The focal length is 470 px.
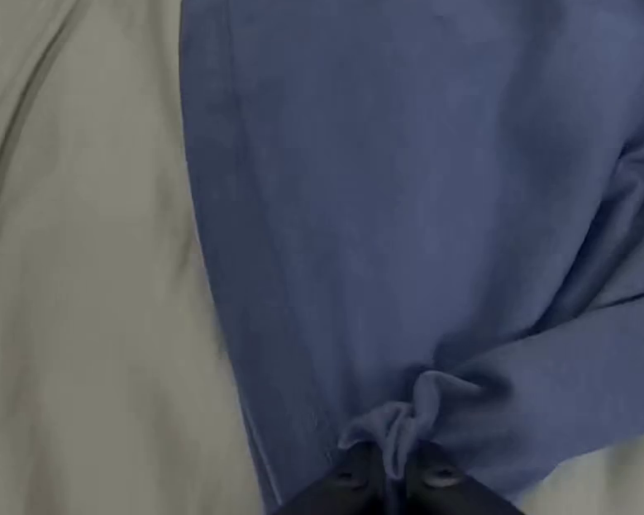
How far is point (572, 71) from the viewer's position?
0.569 ft

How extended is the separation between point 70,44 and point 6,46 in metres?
0.040

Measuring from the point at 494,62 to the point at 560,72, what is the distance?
0.097ft

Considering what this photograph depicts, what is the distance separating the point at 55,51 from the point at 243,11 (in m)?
0.089

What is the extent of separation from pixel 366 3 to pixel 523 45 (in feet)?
0.246

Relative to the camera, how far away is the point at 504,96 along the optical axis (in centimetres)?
17.8

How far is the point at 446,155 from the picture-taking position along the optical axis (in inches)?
6.75

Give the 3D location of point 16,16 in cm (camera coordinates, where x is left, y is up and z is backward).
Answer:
(15.8, 11.9, -18.8)

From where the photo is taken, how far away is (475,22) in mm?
191

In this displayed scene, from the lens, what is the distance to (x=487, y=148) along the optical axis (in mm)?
172

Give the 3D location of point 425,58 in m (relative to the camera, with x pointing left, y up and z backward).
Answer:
(-0.042, 0.086, -0.186)

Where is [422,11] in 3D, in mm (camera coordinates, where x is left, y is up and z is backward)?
(-43, 114, -194)

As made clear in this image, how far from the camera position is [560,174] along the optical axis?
161 millimetres

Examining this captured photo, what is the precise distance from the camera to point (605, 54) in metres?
0.174

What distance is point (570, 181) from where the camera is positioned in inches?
6.27

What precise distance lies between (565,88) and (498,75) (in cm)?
3.0

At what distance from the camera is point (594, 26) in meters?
0.179
